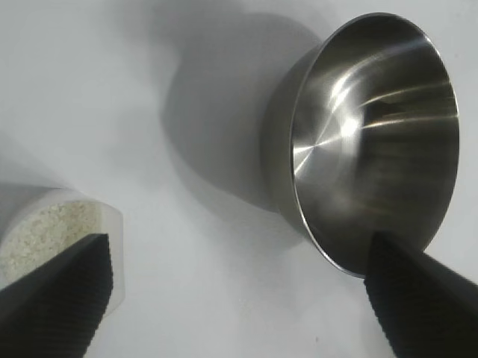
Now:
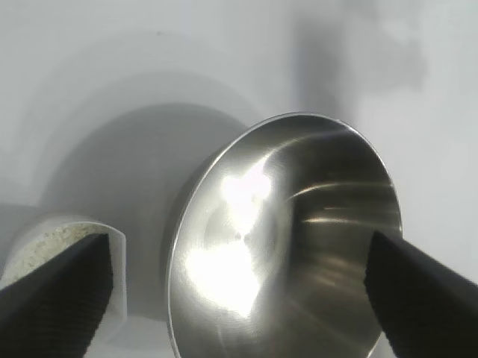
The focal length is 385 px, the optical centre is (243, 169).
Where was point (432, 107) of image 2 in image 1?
hidden
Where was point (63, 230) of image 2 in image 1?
[59, 209]
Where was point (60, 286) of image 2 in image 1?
on the gripper
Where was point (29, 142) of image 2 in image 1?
[23, 120]
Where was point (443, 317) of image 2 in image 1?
on the gripper
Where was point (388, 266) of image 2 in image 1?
on the gripper
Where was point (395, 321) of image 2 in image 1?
on the gripper
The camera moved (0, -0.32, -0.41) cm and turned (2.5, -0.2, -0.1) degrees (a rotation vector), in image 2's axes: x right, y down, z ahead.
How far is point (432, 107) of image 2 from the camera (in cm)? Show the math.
Match in image 1: hidden, so can't triangulate
Estimated depth ≈ 49.5 cm
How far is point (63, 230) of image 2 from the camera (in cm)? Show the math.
Match in image 1: (59, 209)
Lens distortion: small
Corrected for the turn = (59, 209) rotated by (-2.5, 0.2, 0.1) degrees = (60, 226)
Disparity in y = 226 − 230 = -4 px, too small to triangulate
Estimated depth ≈ 22.1 cm
